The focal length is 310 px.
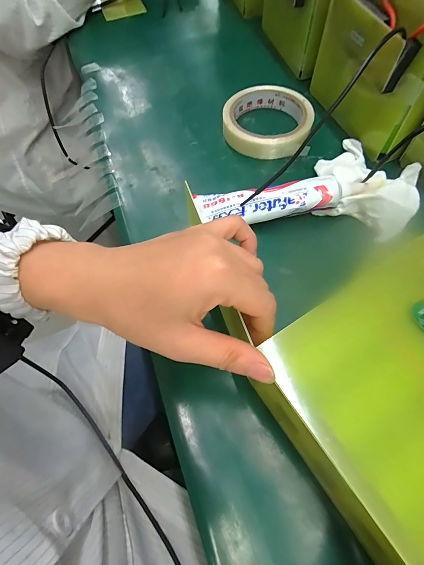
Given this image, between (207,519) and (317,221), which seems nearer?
(207,519)

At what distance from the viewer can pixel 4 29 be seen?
42.6 centimetres

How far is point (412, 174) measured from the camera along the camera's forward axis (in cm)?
29.3

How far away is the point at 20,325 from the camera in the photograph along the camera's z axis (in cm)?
21.0

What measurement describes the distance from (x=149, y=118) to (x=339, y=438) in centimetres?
38.2

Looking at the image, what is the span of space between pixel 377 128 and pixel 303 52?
14.3cm

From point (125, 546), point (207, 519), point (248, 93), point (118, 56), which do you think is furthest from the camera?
point (118, 56)

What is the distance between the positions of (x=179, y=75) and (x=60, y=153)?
0.371m

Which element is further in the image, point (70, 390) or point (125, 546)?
point (70, 390)

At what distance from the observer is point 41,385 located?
0.373 metres

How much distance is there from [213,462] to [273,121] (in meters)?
0.374

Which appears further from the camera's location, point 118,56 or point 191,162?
point 118,56

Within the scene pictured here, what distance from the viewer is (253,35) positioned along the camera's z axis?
1.527 feet

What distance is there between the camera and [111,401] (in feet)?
1.268

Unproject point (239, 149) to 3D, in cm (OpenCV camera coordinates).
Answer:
(3.1, -15.0, 34.5)

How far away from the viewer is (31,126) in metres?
0.612

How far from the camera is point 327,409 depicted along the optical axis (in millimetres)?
156

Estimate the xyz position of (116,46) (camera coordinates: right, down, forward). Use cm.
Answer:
(-14.2, -35.2, 45.8)

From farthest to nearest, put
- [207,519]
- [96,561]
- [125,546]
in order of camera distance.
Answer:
[125,546] > [96,561] > [207,519]

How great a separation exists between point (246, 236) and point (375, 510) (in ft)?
0.516

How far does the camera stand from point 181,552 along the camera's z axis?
1.033 ft

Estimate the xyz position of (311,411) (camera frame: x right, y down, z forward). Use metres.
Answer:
(0.050, 0.065, 0.155)

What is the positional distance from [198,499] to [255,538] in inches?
1.60
